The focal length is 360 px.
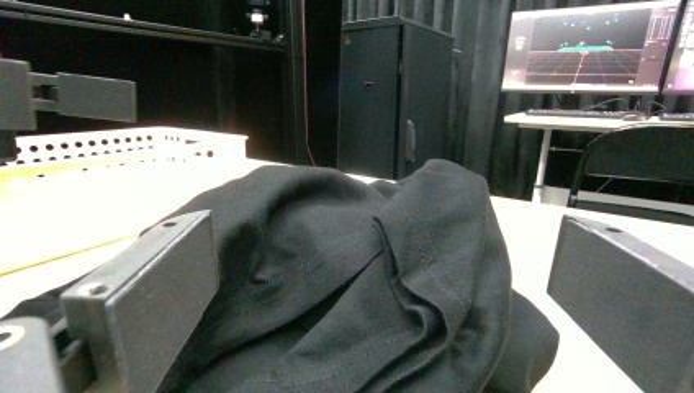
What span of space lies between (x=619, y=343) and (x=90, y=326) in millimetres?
90

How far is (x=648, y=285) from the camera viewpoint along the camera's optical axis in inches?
2.40

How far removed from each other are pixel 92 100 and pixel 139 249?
0.194 m

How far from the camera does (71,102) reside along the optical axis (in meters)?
0.206

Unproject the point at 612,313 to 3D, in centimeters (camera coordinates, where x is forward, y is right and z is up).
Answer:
(6.8, 5.2, -2.3)

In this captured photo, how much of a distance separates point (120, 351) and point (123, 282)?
1.0 cm

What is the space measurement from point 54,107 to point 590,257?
26.3 cm

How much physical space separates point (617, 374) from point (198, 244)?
0.216 meters

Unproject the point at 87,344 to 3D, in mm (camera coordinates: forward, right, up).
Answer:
(53, -39, -22)

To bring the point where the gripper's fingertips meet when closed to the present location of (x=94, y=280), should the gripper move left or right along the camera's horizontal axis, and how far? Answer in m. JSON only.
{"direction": "left", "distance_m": 0.048}

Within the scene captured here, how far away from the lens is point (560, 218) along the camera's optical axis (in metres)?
0.405

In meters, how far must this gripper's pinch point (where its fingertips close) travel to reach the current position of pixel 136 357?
0.072

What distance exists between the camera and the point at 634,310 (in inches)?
2.51

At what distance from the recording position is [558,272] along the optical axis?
0.083 metres

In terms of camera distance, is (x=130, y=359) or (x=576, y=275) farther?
(x=576, y=275)

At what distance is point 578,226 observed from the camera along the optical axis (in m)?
0.077

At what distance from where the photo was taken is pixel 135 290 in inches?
2.23

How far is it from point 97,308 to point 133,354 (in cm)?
1.2

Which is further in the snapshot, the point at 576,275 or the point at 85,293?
the point at 576,275

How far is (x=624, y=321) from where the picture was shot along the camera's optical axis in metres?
0.066

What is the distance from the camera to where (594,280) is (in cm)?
7.3

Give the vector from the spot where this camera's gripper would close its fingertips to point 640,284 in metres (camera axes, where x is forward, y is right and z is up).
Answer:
(-0.050, 0.043, -0.009)

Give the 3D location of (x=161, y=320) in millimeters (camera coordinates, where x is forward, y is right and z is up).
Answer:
(65, -34, -23)

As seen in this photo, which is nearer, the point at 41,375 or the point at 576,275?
the point at 41,375
